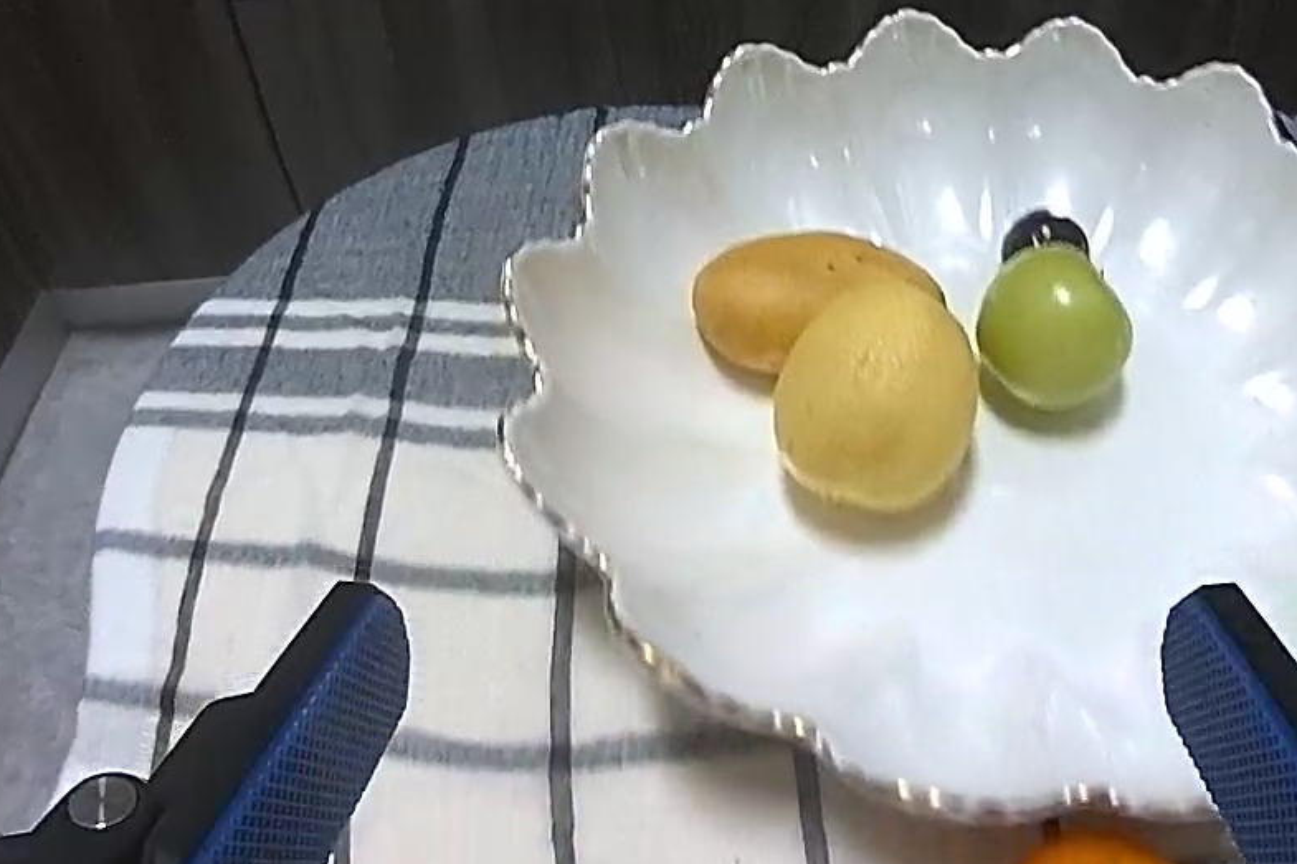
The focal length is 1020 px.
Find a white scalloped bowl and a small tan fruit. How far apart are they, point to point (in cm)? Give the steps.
White scalloped bowl: pixel (1296, 433), depth ~ 29.3 cm
Small tan fruit: pixel (764, 291), depth ~ 30.0 cm
Offset in the image plane ~ 17.4 cm
Depth offset = 30.0 - 29.3 = 0.7 cm
Total distance = sqrt(offset in the image plane**2 + depth offset**2) = sqrt(17.4**2 + 0.7**2) = 17.4 cm
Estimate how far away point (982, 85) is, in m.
0.362
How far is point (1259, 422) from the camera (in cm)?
30.3
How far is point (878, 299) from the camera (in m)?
0.270
